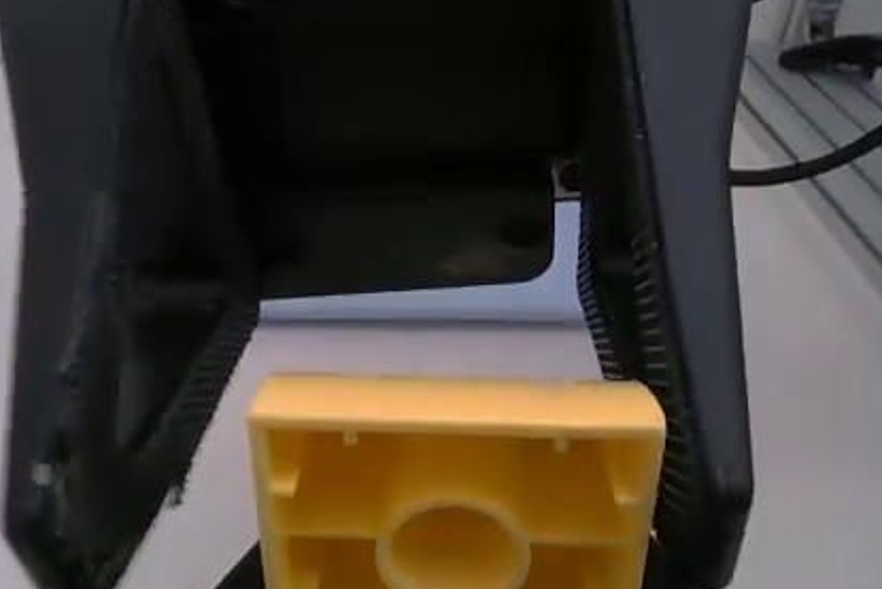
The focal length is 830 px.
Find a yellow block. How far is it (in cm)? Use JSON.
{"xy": [458, 524], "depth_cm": 7.6}
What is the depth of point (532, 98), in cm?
12.6
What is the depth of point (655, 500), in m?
0.07
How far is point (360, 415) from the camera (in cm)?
6.8
